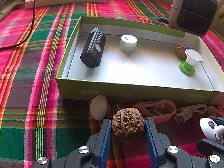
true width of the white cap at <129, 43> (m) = 0.026
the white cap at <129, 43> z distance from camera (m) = 0.207
